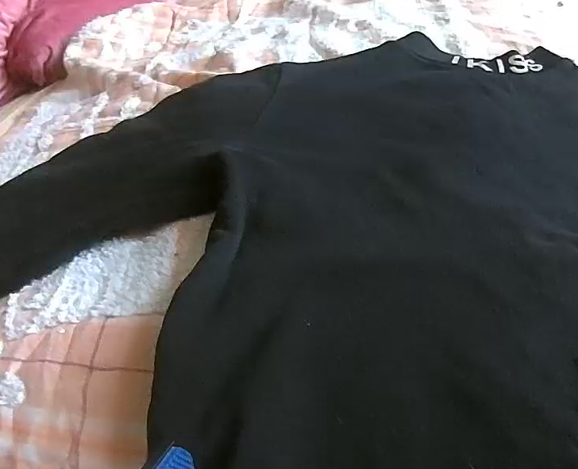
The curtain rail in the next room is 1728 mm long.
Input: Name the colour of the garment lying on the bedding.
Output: The garment is black.
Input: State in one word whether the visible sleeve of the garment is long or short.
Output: Long
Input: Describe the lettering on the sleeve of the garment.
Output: The lettering is on the collar.
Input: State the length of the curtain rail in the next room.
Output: The curtain rail in the next room is 1728 mm long.
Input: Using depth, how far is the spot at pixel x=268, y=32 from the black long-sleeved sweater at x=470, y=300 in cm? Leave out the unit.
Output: 40.4
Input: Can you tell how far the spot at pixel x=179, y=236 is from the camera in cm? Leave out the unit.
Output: 27.4
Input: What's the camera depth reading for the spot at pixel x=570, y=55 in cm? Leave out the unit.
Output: 43.4
